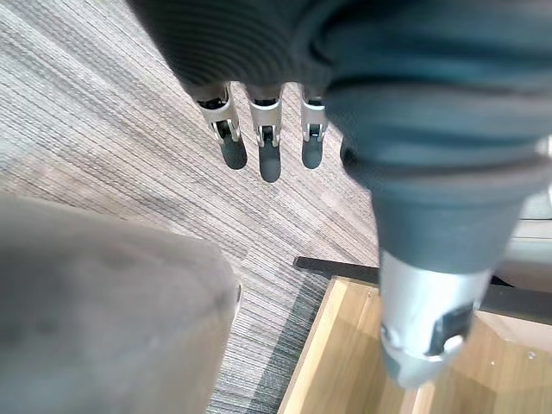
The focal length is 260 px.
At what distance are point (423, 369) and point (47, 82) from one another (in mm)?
458

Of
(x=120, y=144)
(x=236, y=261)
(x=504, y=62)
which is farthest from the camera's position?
(x=236, y=261)

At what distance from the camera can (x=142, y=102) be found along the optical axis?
37.1 centimetres

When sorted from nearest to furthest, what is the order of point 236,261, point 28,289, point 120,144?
point 28,289, point 120,144, point 236,261

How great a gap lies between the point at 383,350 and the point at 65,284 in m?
0.139

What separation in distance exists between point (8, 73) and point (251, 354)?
51.0cm

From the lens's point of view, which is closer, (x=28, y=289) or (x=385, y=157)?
(x=385, y=157)

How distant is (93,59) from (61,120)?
94 millimetres

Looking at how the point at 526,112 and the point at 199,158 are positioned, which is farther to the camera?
the point at 199,158

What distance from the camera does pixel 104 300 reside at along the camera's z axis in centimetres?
13.2

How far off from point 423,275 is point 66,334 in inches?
5.36

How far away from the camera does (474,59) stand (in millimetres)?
39

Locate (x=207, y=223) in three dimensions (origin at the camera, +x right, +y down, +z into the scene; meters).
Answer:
(-0.124, 0.015, 0.417)

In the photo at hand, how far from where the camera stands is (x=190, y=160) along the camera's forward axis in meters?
0.405

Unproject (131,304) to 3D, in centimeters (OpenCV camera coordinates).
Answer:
(-8.4, 5.0, 14.3)

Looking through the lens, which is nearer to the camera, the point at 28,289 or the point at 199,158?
the point at 28,289

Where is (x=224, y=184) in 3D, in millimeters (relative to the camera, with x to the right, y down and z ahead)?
(-101, -51, 437)

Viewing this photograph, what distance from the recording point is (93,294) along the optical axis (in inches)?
5.08

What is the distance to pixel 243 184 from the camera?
1.498 ft

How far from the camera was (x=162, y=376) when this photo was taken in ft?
0.492

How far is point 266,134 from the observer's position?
0.459ft

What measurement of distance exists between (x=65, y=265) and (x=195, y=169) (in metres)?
0.299

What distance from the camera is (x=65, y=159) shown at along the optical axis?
32.3 centimetres
